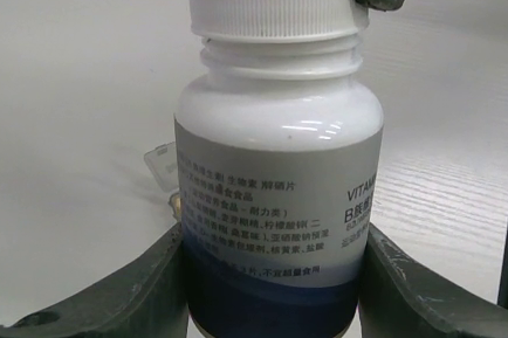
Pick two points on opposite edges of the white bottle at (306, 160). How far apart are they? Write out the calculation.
Real size ~ 4.6 cm
Endpoints: (178, 160), (377, 160)
Size in the image = 377 - 178 = 199 px
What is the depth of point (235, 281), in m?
0.11
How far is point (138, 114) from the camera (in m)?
0.38
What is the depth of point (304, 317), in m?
0.11
